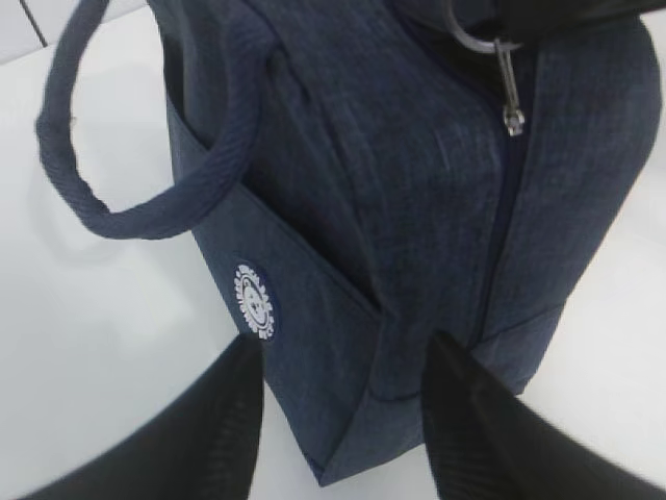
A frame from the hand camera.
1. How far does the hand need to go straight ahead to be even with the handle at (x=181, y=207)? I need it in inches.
approx. 2.5 in
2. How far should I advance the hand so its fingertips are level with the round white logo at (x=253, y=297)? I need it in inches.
approx. 3.8 in
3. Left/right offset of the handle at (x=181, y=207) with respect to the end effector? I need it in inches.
left by 2.1 in
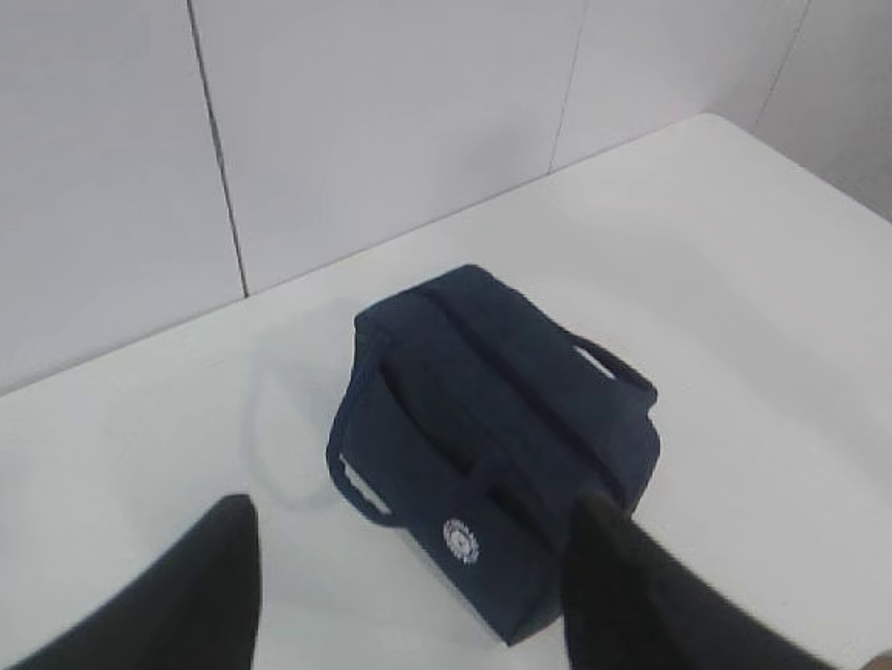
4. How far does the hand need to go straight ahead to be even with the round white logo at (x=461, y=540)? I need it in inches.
approx. 12.1 in
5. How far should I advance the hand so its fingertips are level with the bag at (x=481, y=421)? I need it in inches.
approx. 12.0 in
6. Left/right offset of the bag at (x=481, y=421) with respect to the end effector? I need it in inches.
right by 1.8 in
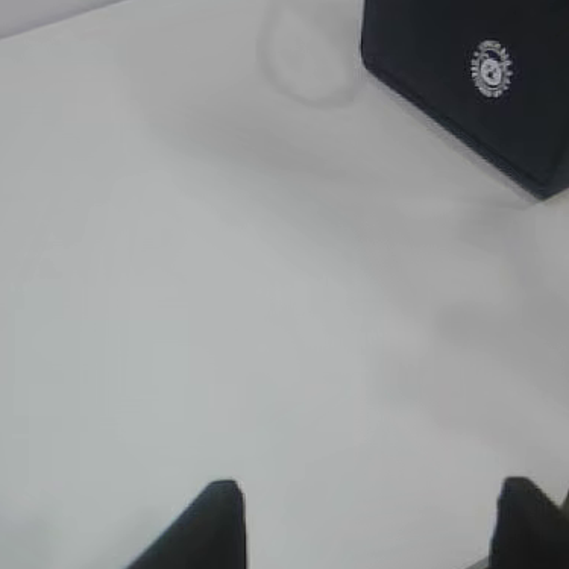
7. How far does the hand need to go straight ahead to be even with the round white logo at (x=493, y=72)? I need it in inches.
approx. 14.4 in
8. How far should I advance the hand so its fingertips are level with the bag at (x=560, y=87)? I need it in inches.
approx. 12.8 in
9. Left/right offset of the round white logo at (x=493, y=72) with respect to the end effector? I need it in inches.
right by 3.1 in
